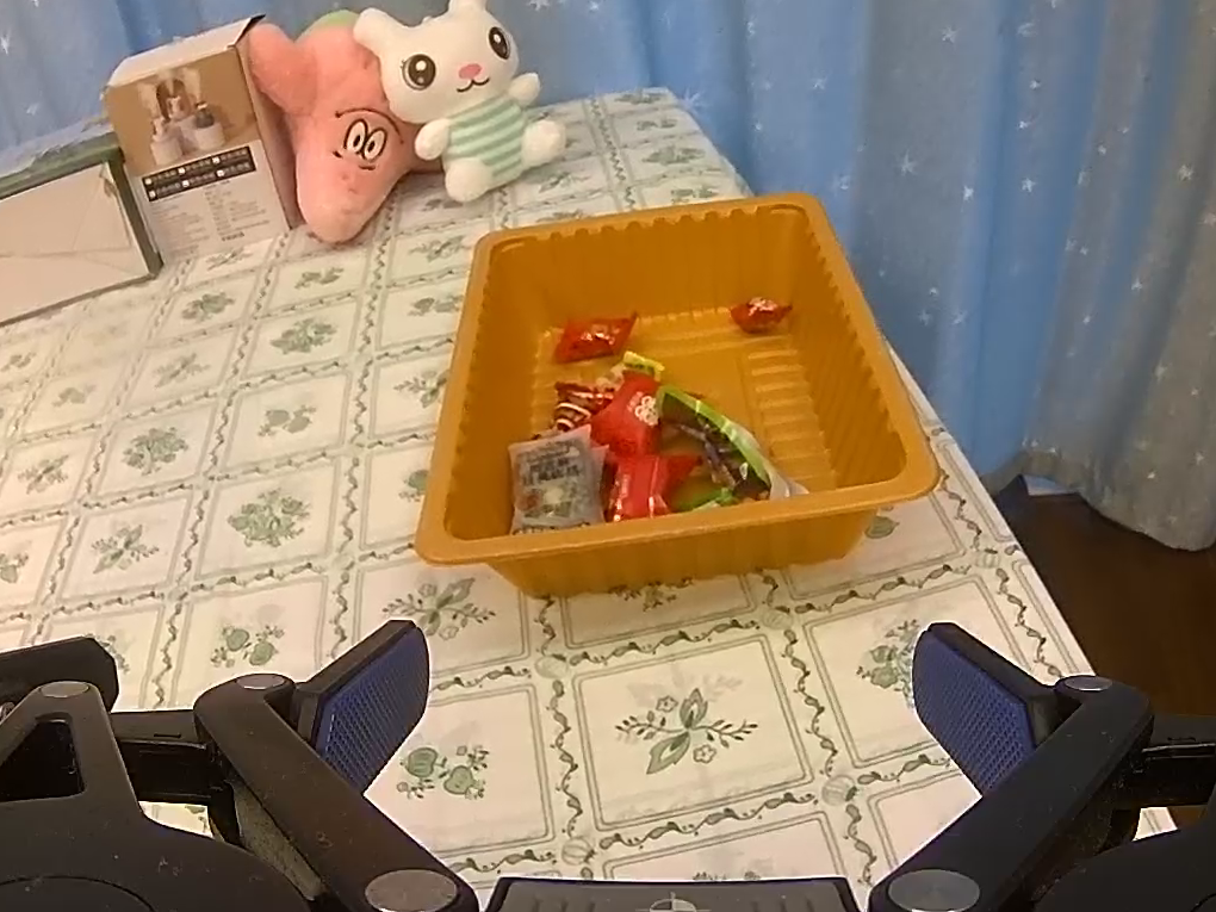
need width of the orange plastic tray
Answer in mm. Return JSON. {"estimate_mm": 215}
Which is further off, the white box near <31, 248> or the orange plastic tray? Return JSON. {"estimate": "white box"}
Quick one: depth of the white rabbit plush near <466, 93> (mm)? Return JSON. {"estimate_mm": 677}
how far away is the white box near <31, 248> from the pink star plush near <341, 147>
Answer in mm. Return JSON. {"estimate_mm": 317}
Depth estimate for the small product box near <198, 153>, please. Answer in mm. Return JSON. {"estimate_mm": 670}
